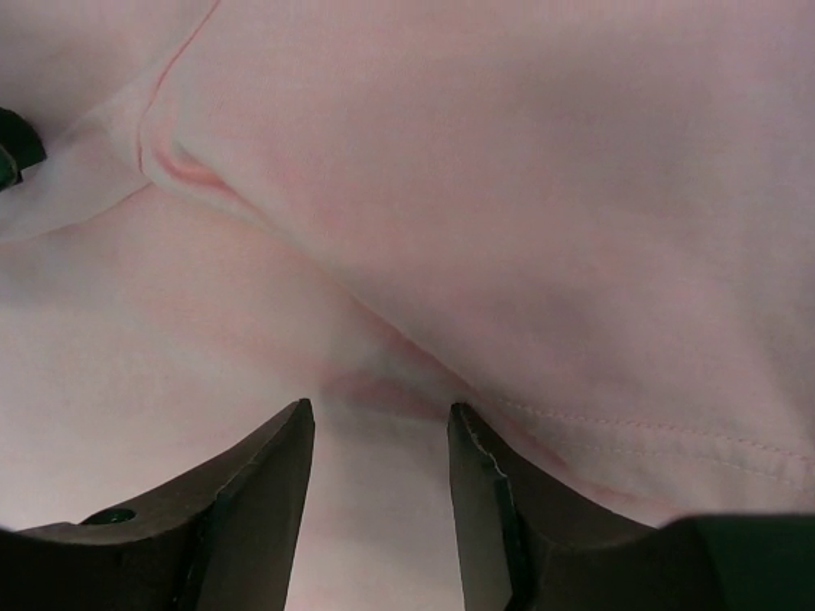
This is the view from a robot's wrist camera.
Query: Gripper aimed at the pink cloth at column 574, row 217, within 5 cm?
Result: no
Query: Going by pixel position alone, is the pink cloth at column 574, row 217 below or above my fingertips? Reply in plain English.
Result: In the photo, the pink cloth at column 574, row 217 is above the fingertips.
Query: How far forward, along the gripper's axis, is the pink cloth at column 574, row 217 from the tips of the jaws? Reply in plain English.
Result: The forward distance from the fingertips along the approach axis to the pink cloth at column 574, row 217 is 2.0 cm.
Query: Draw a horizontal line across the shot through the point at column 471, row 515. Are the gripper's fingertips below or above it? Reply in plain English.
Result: The gripper's fingertips appear above the point at column 471, row 515 in the shot.
